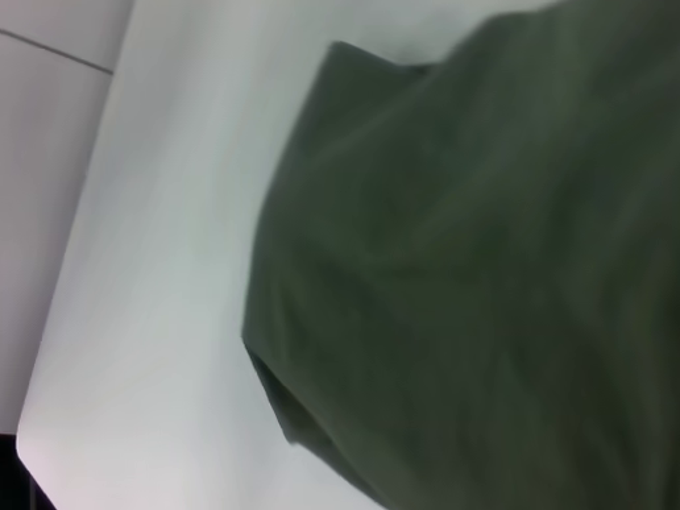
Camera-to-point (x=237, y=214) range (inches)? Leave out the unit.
22.3

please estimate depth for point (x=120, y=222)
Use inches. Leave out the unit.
28.8

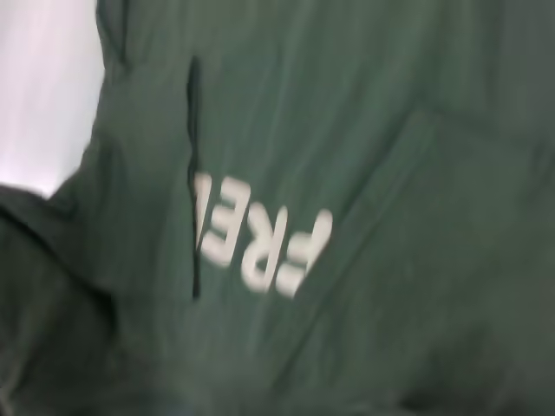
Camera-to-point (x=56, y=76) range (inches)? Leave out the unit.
22.7

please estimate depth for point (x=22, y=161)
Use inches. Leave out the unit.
23.4

